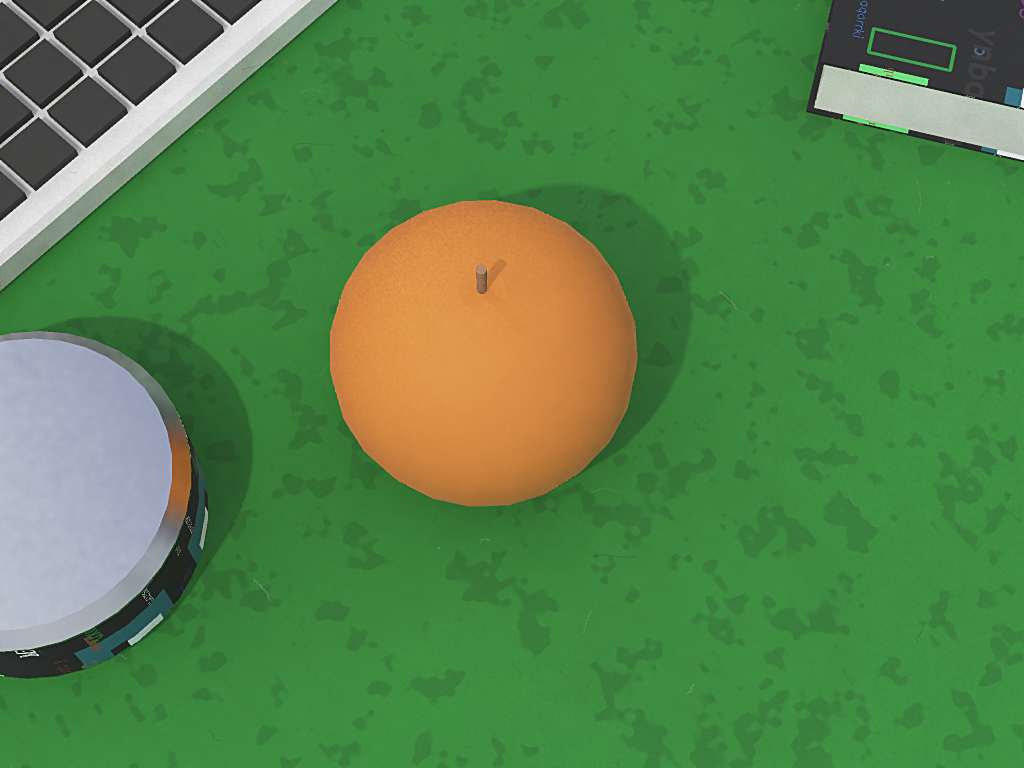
Input: Give me the depth of pixel [641, 339].
[1] 0.752 metres
[2] 0.302 metres
[3] 0.191 metres
[4] 0.476 metres
Output: [4]
Input: Give me the depth of pixel [561, 635].
[1] 0.442 metres
[2] 0.874 metres
Output: [1]
Input: Give me the depth of pixel [507, 301].
[1] 0.401 metres
[2] 0.257 metres
Output: [1]
Input: Give me the depth of pixel [495, 446].
[1] 0.041 metres
[2] 0.404 metres
[3] 0.088 metres
[4] 0.188 metres
Output: [2]
Input: Give me the depth of pixel [816, 5].
[1] 0.211 metres
[2] 0.332 metres
[3] 0.522 metres
[4] 0.820 metres
Output: [3]
